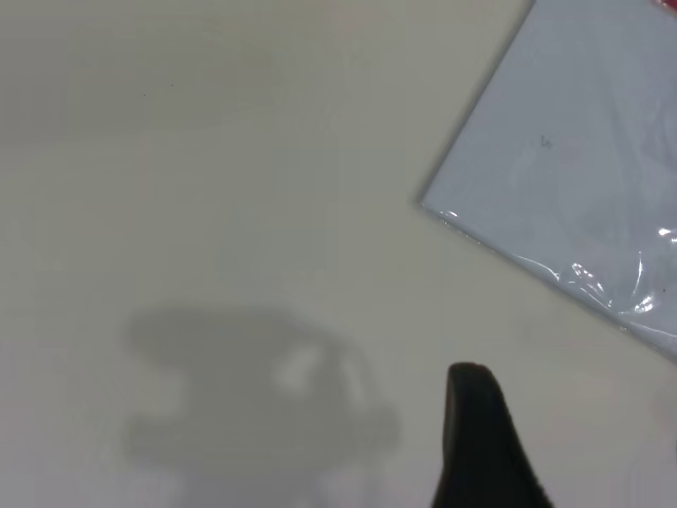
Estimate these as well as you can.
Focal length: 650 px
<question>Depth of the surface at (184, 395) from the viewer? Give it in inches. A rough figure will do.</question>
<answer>It's about 15 inches away.</answer>
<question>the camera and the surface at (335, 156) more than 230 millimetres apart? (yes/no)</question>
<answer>Yes</answer>
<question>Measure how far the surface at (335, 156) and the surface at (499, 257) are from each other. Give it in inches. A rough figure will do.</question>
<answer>~5 inches</answer>
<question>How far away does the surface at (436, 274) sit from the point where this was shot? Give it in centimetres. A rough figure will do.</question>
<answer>42 centimetres or so.</answer>
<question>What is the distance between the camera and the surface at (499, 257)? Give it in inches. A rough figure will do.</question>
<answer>Somewhere near 17 inches.</answer>
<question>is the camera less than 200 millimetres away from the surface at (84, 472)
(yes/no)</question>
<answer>No</answer>
